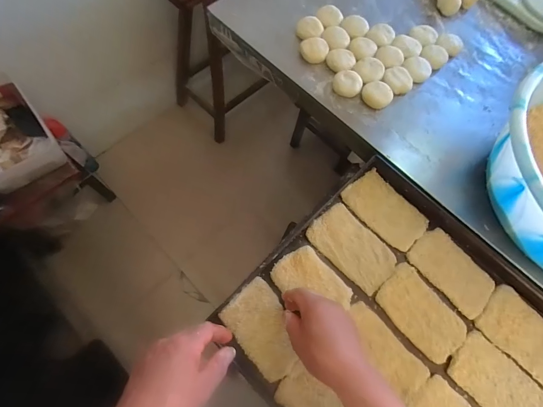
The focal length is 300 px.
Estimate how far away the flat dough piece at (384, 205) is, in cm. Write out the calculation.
Endpoints: (354, 181), (415, 240)
True size ≈ 15.2 cm
Size in the image = √((415 − 354)² + (240 − 181)²) = 85 px
Distance from the camera = focal length × true size ÷ size in the image = 300 × 15.2 ÷ 85 = 53.6 cm
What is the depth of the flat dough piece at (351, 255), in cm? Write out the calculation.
Endpoints: (318, 217), (385, 281)
True size ≈ 15.6 cm
Size in the image = √((385 − 318)² + (281 − 217)²) = 93 px
Distance from the camera = focal length × true size ÷ size in the image = 300 × 15.6 ÷ 93 = 50.3 cm
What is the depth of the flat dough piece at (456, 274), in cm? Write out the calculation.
Endpoints: (418, 239), (485, 305)
True size ≈ 15.9 cm
Size in the image = √((485 − 418)² + (305 − 239)²) = 94 px
Distance from the camera = focal length × true size ÷ size in the image = 300 × 15.9 ÷ 94 = 50.7 cm
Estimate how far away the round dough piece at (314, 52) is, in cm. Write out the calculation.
Endpoints: (299, 50), (329, 50)
True size ≈ 6.0 cm
Size in the image = 329 − 299 = 30 px
Distance from the camera = focal length × true size ÷ size in the image = 300 × 6.0 ÷ 30 = 60.0 cm
